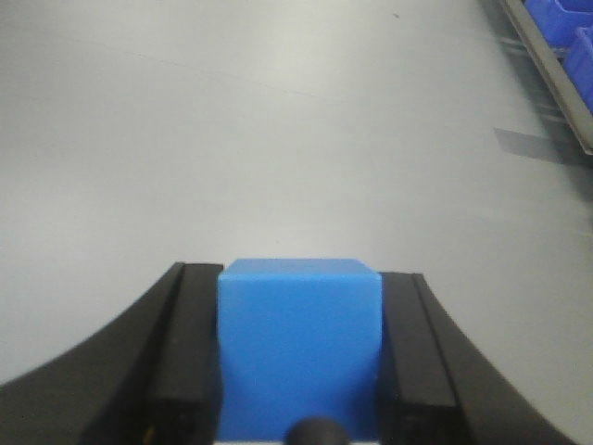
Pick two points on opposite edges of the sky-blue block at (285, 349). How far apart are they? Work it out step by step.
True span ≈ 3.2 cm
Edges: (220, 349), (379, 349)
Apparent span = 379 - 220 = 159 px
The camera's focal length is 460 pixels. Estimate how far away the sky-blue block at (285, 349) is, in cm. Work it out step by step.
Depth = focal length × true span / apparent span = 460 × 3.2 / 159 = 9.3 cm
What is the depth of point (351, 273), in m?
0.092
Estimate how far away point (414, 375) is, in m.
0.078
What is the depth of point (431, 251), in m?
1.377
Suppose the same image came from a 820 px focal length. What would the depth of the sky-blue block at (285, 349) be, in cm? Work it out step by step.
Depth = focal length × true span / apparent span = 820 × 3.2 / 159 = 16.5 cm
